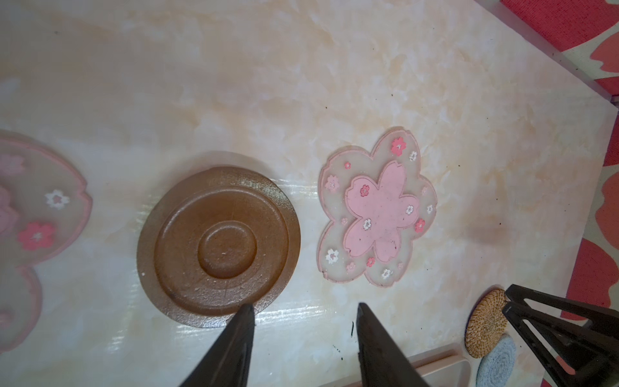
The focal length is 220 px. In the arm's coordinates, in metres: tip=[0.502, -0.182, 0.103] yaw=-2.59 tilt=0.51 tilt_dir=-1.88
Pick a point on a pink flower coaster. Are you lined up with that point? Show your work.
Pink flower coaster: at (377, 196)
Going straight down, the gripper lands at: (261, 246)
Gap right in the picture: about 0.116 m
Gap up in the picture: about 0.028 m
Picture right, in the arm's axes = (cos(yaw), sin(yaw)) = (cos(-2.59), sin(-2.59)) = (-0.852, -0.524)
Picture up, in the arm's axes = (-sin(yaw), cos(yaw)) = (0.524, -0.852)
Move = gap right * picture right + gap up * picture up = 0.116 * (-0.852, -0.524) + 0.028 * (0.524, -0.852) = (-0.084, -0.085) m
New position = tip + move = (0.502, -0.182) + (-0.084, -0.085) = (0.418, -0.267) m
Distance to move = sqrt((-0.084)^2 + (-0.085)^2) = 0.120 m
Lined up (within 0.02 m)? 0.120 >= 0.02, so no
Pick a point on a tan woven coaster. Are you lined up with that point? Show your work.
Tan woven coaster: at (486, 325)
Going straight down, the gripper lands at: (261, 246)
Gap right in the picture: about 0.350 m
Gap up in the picture: about -0.180 m
Picture right, in the arm's axes = (cos(yaw), sin(yaw)) = (cos(-2.59), sin(-2.59)) = (-0.852, -0.524)
Picture up, in the arm's axes = (-sin(yaw), cos(yaw)) = (0.524, -0.852)
Move = gap right * picture right + gap up * picture up = 0.350 * (-0.852, -0.524) + (-0.180) * (0.524, -0.852) = (-0.393, -0.030) m
New position = tip + move = (0.502, -0.182) + (-0.393, -0.030) = (0.109, -0.212) m
Distance to move = sqrt((-0.393)^2 + (-0.030)^2) = 0.394 m
Lined up (within 0.02 m)? 0.394 >= 0.02, so no
